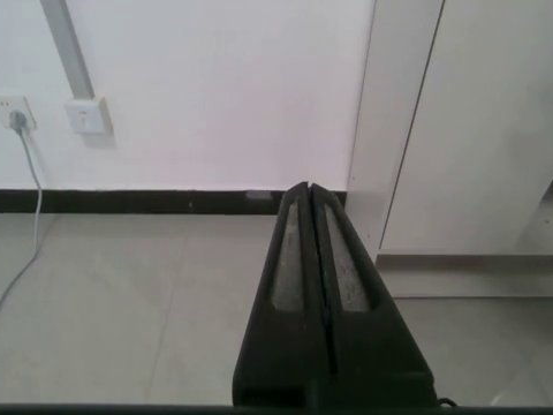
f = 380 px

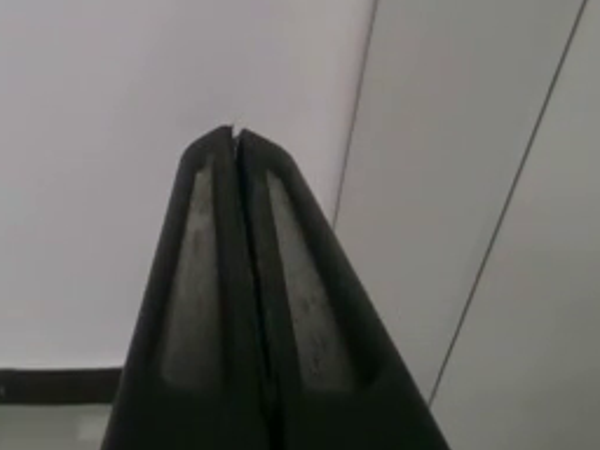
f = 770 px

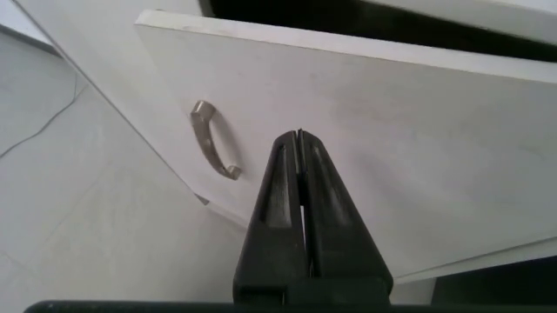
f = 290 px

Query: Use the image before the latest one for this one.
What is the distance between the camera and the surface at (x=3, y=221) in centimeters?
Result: Somewhere near 72.1 centimetres.
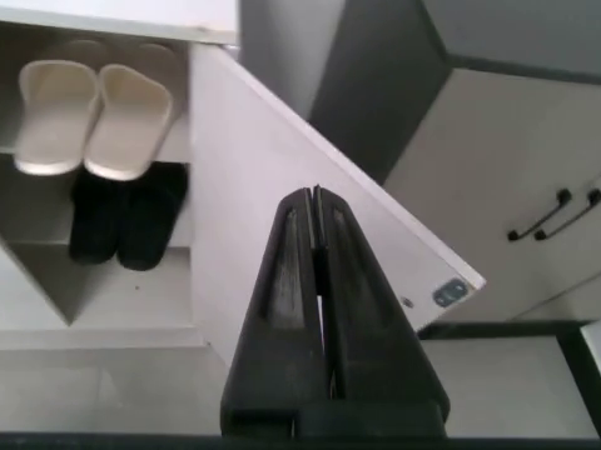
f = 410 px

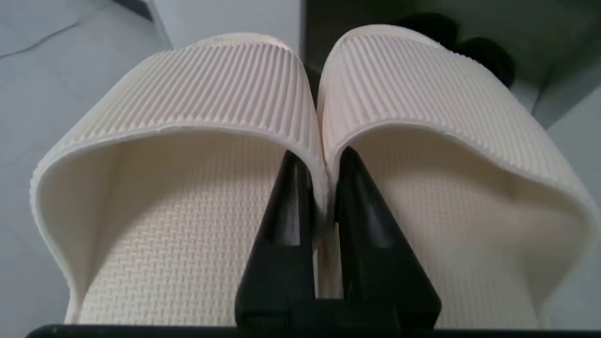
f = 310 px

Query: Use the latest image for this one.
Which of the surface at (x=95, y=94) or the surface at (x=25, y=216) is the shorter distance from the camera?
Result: The surface at (x=25, y=216).
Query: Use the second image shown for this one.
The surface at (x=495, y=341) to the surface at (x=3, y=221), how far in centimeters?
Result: They're about 47.1 centimetres apart.
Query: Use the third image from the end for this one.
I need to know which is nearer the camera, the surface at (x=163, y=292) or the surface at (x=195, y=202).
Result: The surface at (x=163, y=292) sits closer.
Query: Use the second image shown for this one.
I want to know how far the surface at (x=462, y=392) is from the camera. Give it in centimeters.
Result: Somewhere near 52.7 centimetres.
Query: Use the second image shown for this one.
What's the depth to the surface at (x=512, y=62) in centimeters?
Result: Around 40.4 centimetres.
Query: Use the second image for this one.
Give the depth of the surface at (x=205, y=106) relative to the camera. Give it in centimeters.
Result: Roughly 66.6 centimetres from the viewpoint.
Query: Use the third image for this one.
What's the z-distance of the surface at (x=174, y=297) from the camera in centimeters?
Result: The camera is 76.5 centimetres from the surface at (x=174, y=297).
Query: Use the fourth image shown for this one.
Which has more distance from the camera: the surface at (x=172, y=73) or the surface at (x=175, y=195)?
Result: Probably the surface at (x=175, y=195).
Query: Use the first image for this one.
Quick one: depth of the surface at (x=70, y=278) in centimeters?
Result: Maybe 76.9 centimetres.
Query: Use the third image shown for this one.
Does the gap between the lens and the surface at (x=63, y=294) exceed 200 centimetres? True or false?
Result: False.
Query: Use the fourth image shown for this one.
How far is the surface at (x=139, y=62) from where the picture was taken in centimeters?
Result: 55.9 centimetres from the camera.
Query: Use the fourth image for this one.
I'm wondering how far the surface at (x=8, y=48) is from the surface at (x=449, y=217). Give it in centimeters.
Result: Around 65.2 centimetres, point to point.
